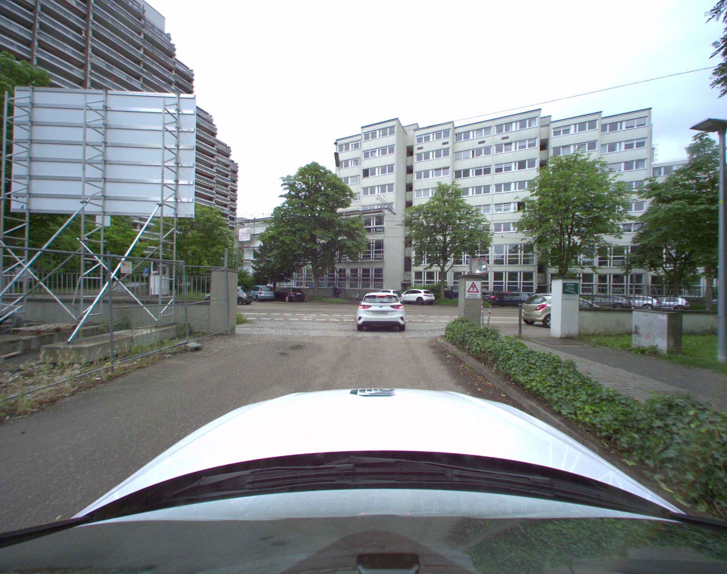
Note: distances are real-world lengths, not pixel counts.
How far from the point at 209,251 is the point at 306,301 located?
12.7 metres

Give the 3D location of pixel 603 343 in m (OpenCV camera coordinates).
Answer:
(6.44, 1.56, 7.46)

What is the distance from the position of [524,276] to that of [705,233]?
2905cm

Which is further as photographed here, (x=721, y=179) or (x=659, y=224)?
(x=659, y=224)

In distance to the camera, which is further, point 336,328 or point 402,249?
point 402,249

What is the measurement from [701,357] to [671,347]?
598 millimetres

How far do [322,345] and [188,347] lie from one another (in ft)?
9.91

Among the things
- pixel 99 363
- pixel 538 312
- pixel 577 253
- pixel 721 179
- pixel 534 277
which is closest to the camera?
pixel 99 363

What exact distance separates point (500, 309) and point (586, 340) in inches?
584

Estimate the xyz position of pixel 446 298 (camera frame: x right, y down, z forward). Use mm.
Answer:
(8319, 1423, 28930)

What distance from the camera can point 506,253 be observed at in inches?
1475

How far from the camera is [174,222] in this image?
7.72m

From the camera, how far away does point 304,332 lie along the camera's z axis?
9.22 m

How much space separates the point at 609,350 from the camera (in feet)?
21.9

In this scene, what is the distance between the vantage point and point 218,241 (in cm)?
3022

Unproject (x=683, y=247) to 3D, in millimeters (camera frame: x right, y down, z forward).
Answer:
(15793, -1878, 13665)

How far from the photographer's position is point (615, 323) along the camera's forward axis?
8.42 meters

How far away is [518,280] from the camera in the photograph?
121 feet

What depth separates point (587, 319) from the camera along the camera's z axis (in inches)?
330

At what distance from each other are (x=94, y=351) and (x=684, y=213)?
2153 centimetres

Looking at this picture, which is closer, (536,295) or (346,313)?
(536,295)

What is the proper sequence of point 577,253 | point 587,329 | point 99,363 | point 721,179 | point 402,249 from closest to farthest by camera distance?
point 99,363, point 721,179, point 587,329, point 577,253, point 402,249

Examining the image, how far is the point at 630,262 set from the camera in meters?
36.1
